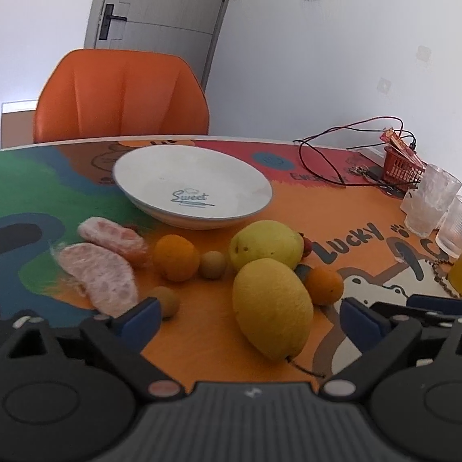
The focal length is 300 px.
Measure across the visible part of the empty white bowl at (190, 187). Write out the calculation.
Real span ~ 19.2 cm
Opposite edges: (113, 174), (271, 201)
Apparent span = sqrt((271 - 113)**2 + (201 - 174)**2) = 160 px
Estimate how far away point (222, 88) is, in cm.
177.1
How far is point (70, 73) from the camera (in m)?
0.58
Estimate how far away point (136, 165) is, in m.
0.38
